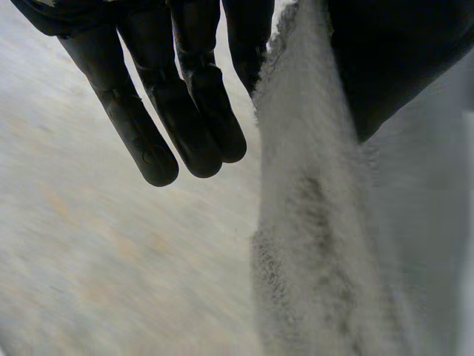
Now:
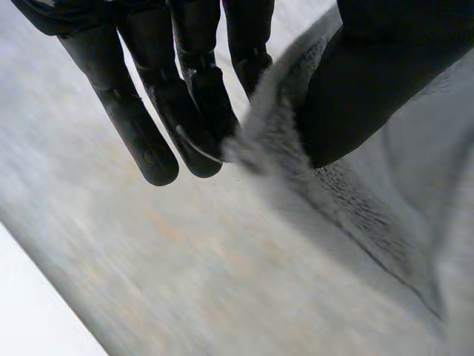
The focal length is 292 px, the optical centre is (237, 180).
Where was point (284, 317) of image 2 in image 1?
[149, 293]
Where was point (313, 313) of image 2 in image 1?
[174, 292]
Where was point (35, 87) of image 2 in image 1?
out of view
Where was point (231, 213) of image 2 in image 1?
[120, 198]
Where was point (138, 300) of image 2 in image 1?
[13, 266]
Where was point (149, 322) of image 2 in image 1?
[22, 288]
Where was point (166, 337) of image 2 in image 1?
[36, 303]
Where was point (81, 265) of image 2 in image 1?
out of view
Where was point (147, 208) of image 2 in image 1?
[38, 181]
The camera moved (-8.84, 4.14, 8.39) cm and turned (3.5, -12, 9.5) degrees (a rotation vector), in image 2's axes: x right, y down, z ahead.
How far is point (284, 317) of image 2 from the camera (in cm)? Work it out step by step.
Same point in image 1: (149, 293)
Lens distortion: small
With the camera's turn undone = (149, 293) rotated by (-3.5, 12, -9.5) degrees = (232, 318)
Parallax in x = 232 - 284 = -52 px
Pixels from centre = 232 - 237 = -5 px
Depth = (focal length · move right - pixels from centre · move ahead) / parallax = (292 · (-8.84) - (-5) · 8.39) / (-52) = (-2581.28 - (-41.95)) / (-52) = -2539.33 / (-52) = 48.8 cm
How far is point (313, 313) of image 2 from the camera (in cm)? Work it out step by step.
Same point in image 1: (174, 292)
Lens distortion: small
With the camera's turn undone = (174, 292) rotated by (-3.5, 12, -9.5) degrees = (256, 315)
Parallax in x = 256 - 313 = -57 px
Pixels from centre = 256 - 237 = 19 px
Depth = (focal length · move right - pixels from centre · move ahead) / parallax = (292 · (-8.84) - 19 · 8.39) / (-57) = (-2581.28 - 159.41) / (-57) = -2740.69 / (-57) = 48.1 cm
